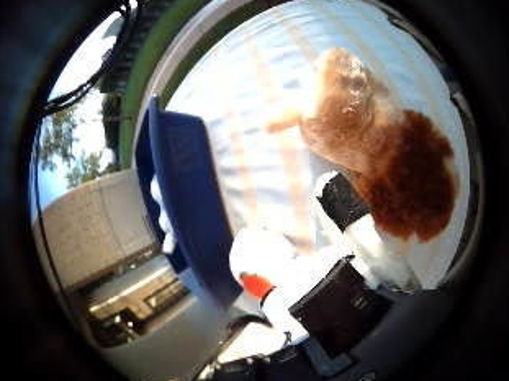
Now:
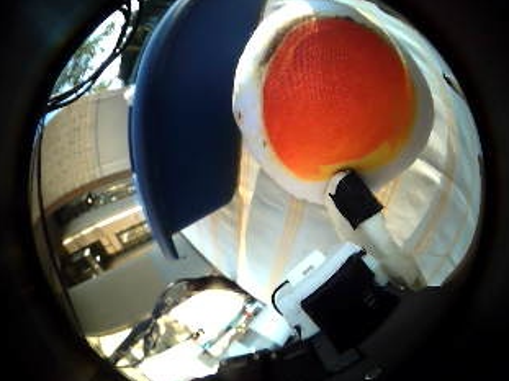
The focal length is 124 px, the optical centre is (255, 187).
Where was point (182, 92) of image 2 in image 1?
[214, 274]
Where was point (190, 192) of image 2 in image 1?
[229, 295]
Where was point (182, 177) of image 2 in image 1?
[225, 293]
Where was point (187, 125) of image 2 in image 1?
[221, 280]
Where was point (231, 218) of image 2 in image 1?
hidden
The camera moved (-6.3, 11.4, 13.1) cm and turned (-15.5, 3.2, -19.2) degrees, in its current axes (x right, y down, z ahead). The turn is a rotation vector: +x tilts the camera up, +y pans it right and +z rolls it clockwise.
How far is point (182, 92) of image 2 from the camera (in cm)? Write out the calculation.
In image 1: (214, 274)
Lens distortion: too large to triangulate
Estimated depth ≈ 5.5 cm
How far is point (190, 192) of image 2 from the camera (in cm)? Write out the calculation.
In image 1: (229, 295)
Lens distortion: too large to triangulate
Estimated depth ≈ 9.0 cm
